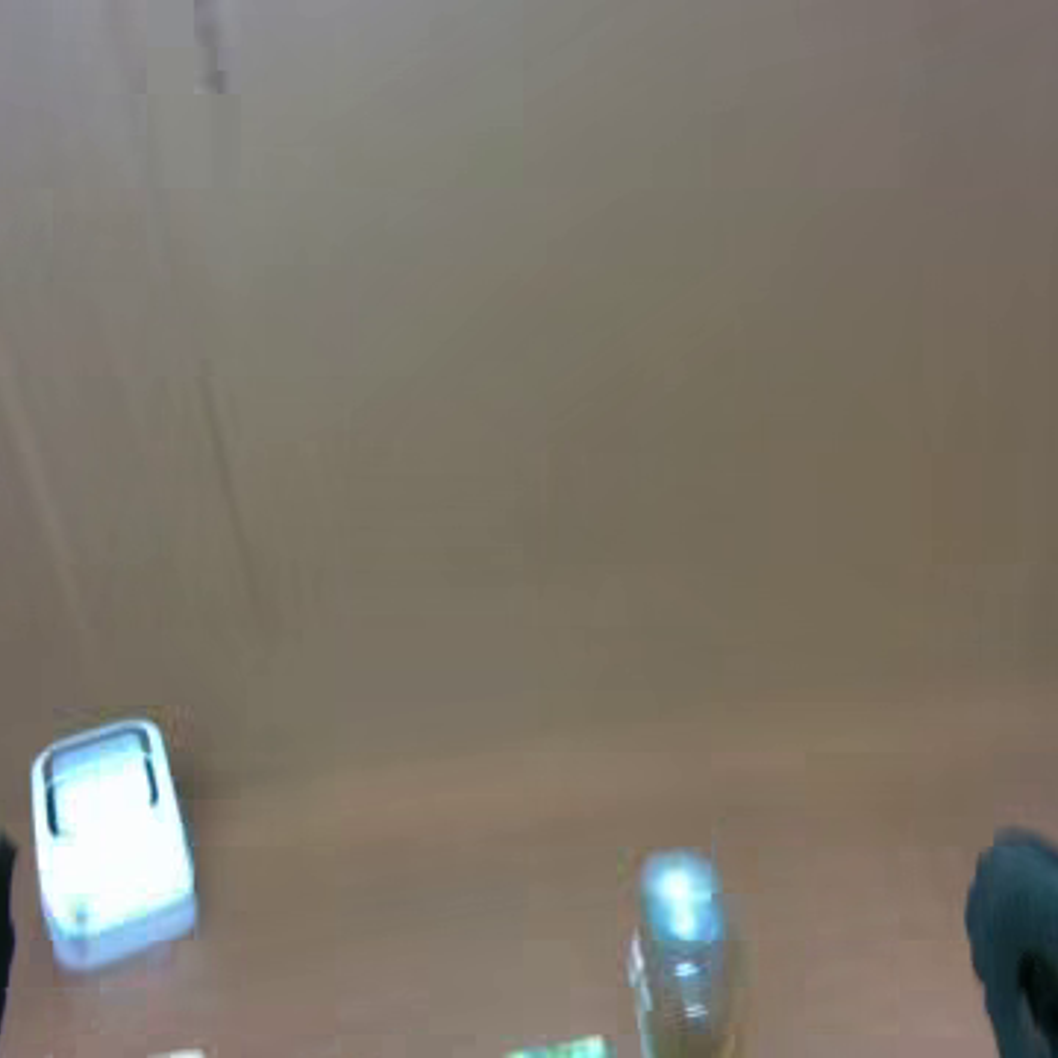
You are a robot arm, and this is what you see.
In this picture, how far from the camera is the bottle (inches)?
Approximately 13.8 inches
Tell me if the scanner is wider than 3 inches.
Yes
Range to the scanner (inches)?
Approximately 24.9 inches
